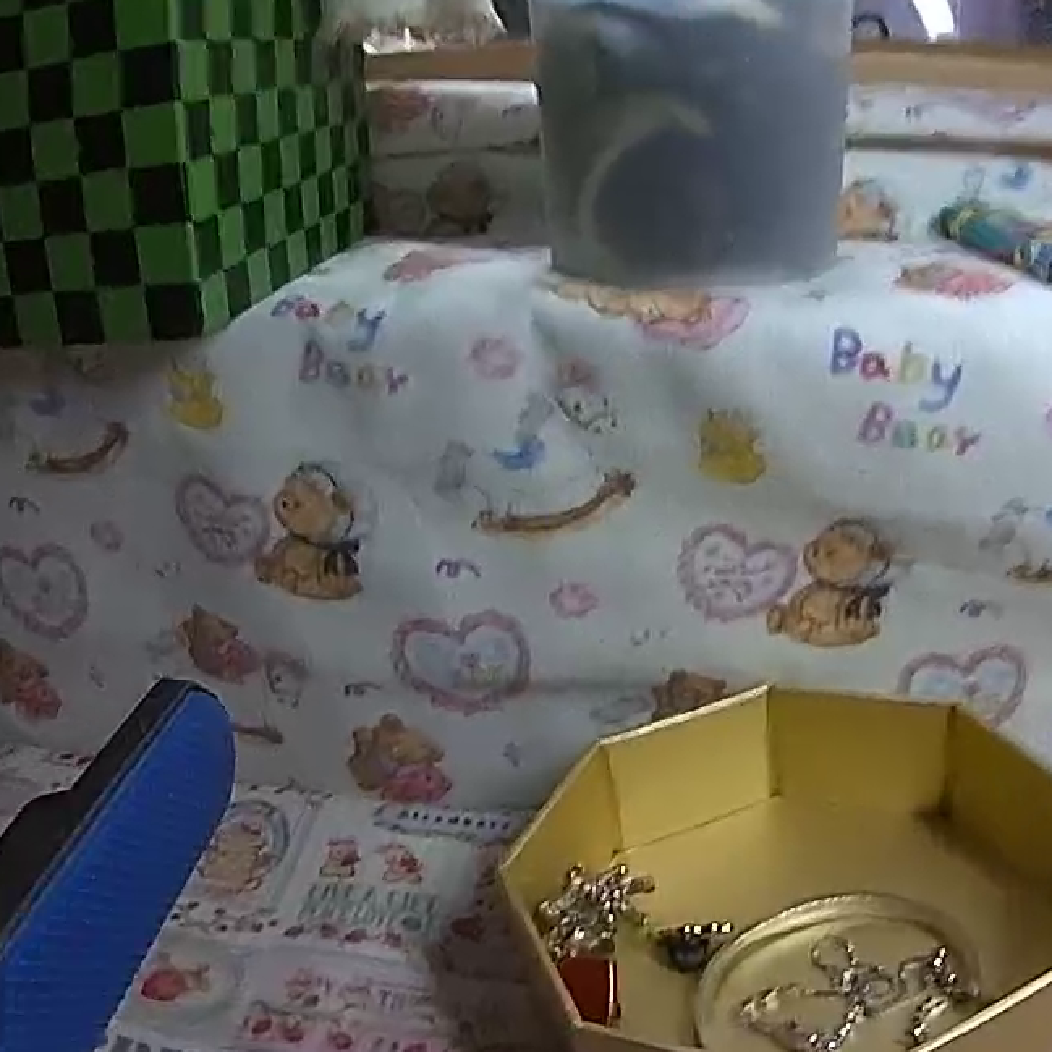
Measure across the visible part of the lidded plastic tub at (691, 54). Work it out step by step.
Actual span ≈ 7.6 cm
Edge pixels: (534, 67), (848, 59)
Span in the image = √((848 − 534)² + (67 − 59)²) = 314 px
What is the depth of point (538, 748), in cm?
25.2
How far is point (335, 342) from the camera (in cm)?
22.0
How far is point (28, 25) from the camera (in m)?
0.175
